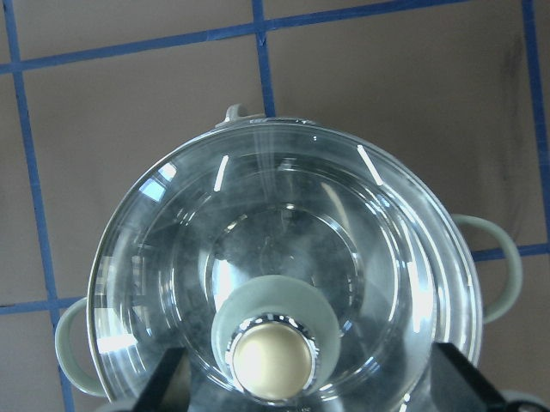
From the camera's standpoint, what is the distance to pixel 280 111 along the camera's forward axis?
0.372 meters

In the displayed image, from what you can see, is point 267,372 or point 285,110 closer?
point 267,372

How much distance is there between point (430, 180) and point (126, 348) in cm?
28.6

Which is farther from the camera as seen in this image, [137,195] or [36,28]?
[36,28]

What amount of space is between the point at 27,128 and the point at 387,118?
0.349 m

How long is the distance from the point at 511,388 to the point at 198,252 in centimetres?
31.9

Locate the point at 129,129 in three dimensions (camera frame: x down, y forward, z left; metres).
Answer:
(-0.071, 0.382, 0.145)

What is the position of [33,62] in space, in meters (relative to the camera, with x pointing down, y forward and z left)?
(-0.138, 0.386, 0.241)

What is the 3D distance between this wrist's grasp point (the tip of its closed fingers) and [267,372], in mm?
36

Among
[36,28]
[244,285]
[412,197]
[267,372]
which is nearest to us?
[267,372]

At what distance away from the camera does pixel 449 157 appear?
36.4 centimetres

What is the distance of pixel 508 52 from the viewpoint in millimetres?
356

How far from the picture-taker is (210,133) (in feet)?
0.795

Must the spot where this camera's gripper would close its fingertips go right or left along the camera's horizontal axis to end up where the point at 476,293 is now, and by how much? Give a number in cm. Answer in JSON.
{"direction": "right", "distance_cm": 10.6}

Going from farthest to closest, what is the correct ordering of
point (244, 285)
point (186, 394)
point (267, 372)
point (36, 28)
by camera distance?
point (36, 28), point (244, 285), point (267, 372), point (186, 394)

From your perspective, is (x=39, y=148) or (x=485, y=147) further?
(x=39, y=148)

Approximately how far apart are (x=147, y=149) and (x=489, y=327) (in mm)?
365

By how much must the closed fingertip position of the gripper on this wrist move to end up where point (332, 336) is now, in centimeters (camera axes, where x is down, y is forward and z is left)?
(1.1, 5.2, -1.7)

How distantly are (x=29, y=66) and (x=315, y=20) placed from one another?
281 millimetres

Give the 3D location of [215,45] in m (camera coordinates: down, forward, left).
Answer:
(-0.148, 0.373, 0.061)

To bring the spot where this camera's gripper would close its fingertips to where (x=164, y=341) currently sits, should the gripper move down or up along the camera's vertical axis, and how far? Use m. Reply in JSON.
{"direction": "down", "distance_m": 0.039}

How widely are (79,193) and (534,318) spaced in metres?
0.449

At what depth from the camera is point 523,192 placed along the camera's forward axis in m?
0.361

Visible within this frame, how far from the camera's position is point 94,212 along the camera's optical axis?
389mm

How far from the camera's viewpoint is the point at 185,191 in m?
0.270

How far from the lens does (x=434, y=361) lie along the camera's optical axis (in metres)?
0.142

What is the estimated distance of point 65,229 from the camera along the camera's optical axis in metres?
0.392
